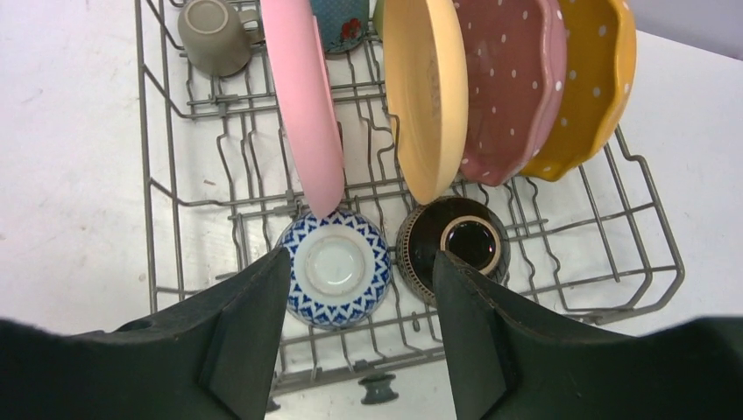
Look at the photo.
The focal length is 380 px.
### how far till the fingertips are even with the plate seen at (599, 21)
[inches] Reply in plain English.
Along where the gripper points, the separation between its tips and the plate seen at (599, 21) is 7.6 inches.

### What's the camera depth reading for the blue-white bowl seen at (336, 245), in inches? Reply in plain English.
The picture puts the blue-white bowl seen at (336, 245) at a depth of 12.7 inches.

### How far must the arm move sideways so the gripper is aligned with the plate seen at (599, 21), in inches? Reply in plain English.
The sideways correction needed to align the end effector with the plate seen at (599, 21) is 6.6 inches right.

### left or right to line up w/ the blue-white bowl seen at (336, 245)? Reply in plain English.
Compared with the jaws, the blue-white bowl seen at (336, 245) is off to the left.

